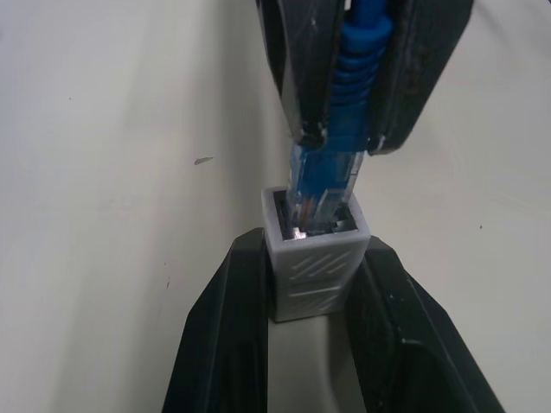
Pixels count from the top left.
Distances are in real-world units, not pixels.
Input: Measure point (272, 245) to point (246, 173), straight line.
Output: ~6.0 cm.
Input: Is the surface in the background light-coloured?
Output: Yes, the surface is a pale, whitish colour.
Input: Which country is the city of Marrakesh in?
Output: Morocco
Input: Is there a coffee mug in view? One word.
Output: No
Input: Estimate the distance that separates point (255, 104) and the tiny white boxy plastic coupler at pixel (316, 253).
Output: ~9.3 cm.
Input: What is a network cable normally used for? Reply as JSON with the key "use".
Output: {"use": "connecting devices to a network"}
